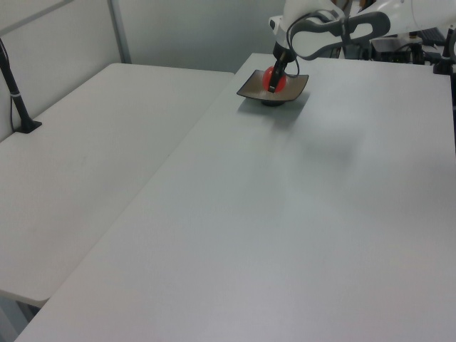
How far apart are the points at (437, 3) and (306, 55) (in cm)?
32.3
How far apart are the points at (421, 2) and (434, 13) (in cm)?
3.6
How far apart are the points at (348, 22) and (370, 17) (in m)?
0.05
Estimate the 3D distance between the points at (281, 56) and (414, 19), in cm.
41.9
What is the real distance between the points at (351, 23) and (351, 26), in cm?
0.8
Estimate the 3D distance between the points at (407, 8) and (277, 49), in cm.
41.2
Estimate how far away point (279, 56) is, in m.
1.31
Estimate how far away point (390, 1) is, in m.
0.99
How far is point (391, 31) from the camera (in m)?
1.02
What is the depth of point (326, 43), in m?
1.09
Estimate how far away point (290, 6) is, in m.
1.18
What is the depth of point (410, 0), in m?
0.97
